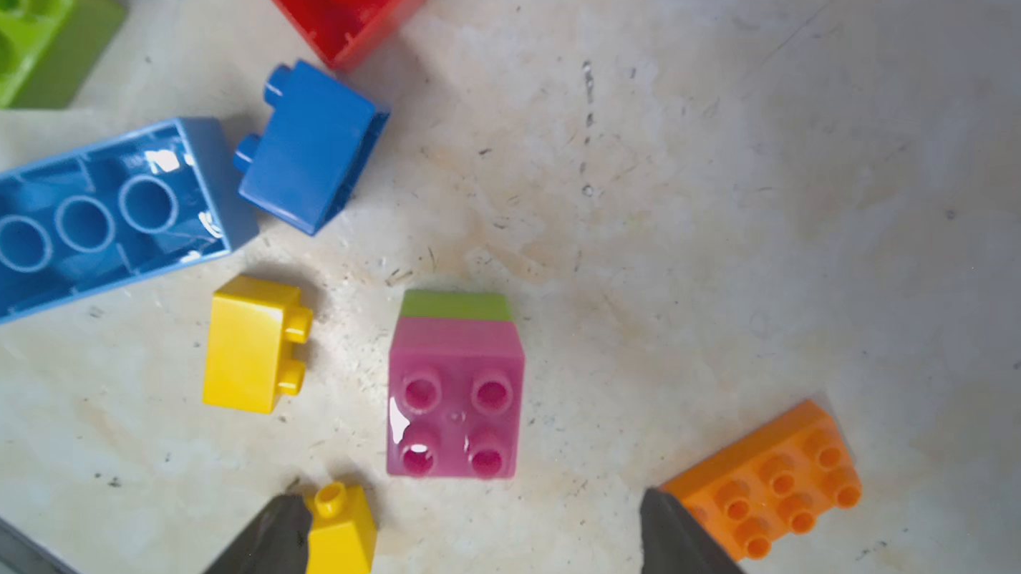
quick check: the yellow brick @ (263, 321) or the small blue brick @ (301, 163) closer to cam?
The small blue brick.

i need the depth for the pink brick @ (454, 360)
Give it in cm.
About 11.1 cm.

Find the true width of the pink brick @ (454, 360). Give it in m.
About 0.030 m.

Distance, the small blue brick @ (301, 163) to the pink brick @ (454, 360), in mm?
About 53 mm.

